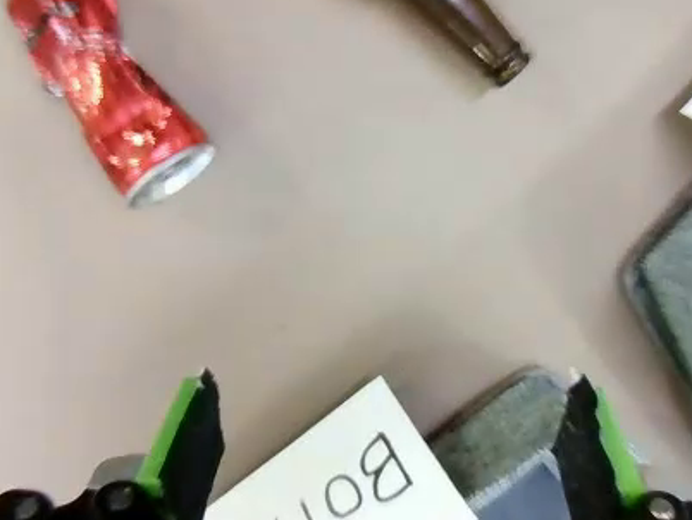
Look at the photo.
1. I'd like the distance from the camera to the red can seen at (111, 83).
~26.8 centimetres
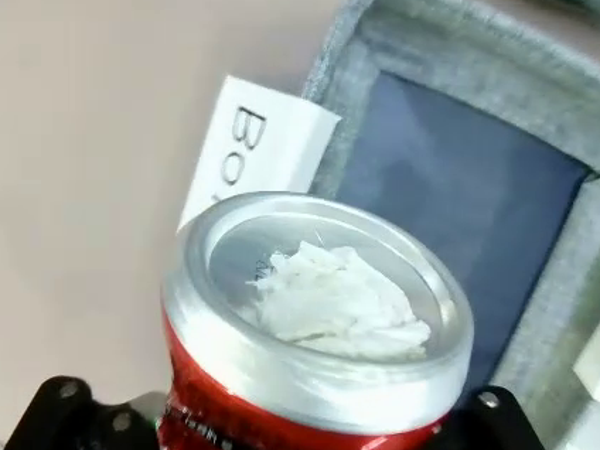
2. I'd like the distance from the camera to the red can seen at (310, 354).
~8.5 centimetres
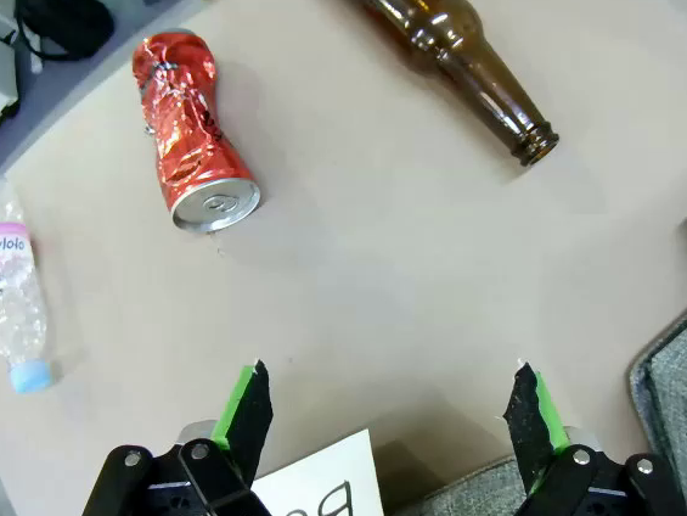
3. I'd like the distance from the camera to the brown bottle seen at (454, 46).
~21.0 centimetres
